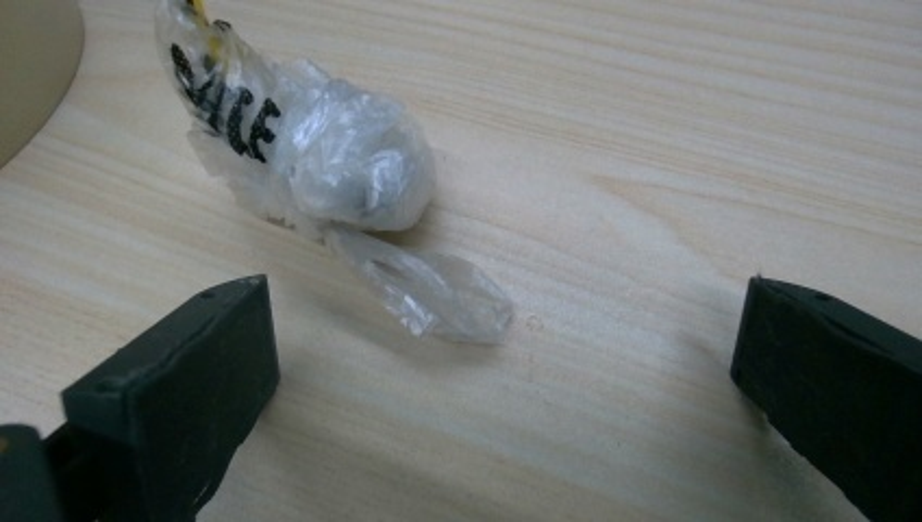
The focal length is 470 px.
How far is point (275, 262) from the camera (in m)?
0.109
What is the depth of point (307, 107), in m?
0.089
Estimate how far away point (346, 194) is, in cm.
8.5
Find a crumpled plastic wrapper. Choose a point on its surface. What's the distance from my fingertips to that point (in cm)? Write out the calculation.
Where the fingertips would meet: at (497, 288), depth ≈ 11.2 cm
Crumpled plastic wrapper: at (327, 153), depth ≈ 8.6 cm
Forward = object depth - fingertip depth = 8.6 - 11.2 = -2.6 cm
Right of the fingertips ≈ -3.3 cm
Down from the fingertips ≈ -2.6 cm
Total distance = √(forward² + right² + down²) = √((-2.6)² + (-3.3)² + (-2.6)²) = 4.9 cm
